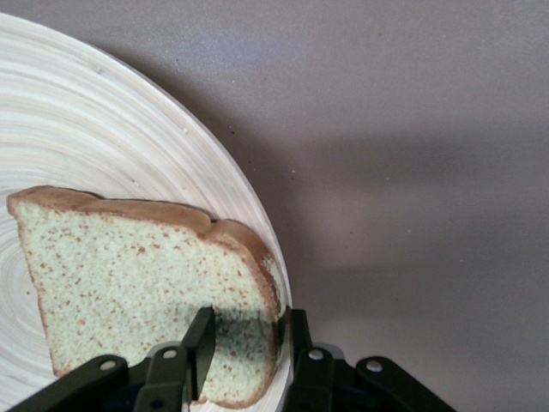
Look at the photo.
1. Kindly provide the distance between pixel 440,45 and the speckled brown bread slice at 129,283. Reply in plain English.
Straight-line distance, pixel 440,45 to the speckled brown bread slice at 129,283: 7.4 in.
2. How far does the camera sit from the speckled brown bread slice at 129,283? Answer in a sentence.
Along the camera's viewing axis, the speckled brown bread slice at 129,283 is 6.2 in out.
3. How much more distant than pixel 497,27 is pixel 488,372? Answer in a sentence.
Behind pixel 497,27, at a greater camera distance, sits pixel 488,372, by 2.0 in.
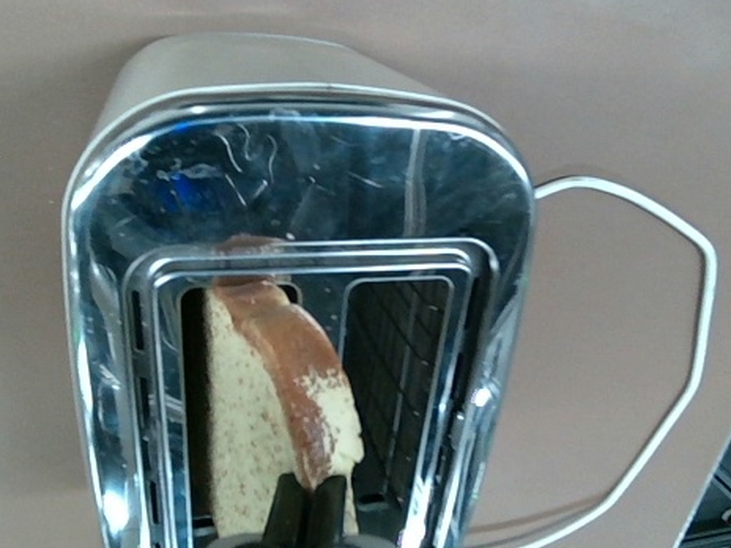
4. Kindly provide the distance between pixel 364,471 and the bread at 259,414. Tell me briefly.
Straight-line distance, pixel 364,471 to the bread at 259,414: 5.9 in.
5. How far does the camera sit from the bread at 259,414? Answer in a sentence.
Along the camera's viewing axis, the bread at 259,414 is 6.5 in out.
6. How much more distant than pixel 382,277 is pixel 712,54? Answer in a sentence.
Behind pixel 382,277, at a greater camera distance, sits pixel 712,54, by 8.3 in.
